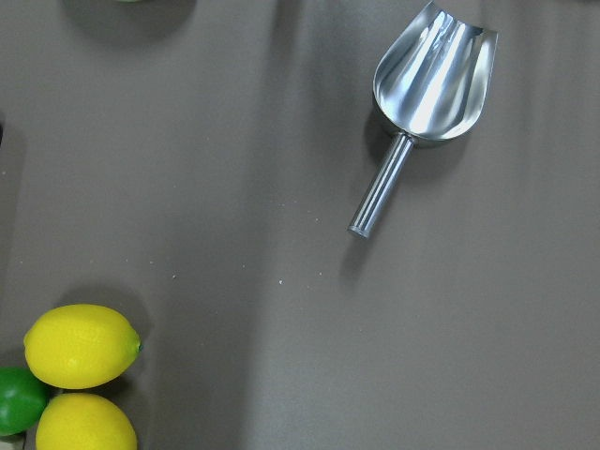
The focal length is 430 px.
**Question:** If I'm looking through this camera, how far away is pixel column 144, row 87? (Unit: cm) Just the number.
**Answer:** 41.5

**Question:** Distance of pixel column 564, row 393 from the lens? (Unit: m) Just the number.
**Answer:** 0.388

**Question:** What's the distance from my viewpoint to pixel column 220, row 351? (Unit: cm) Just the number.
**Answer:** 39.2

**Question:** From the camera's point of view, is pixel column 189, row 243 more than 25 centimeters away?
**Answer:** yes

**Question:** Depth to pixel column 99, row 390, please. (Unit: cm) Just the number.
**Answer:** 38.9

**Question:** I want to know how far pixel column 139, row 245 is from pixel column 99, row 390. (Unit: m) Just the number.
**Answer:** 0.134

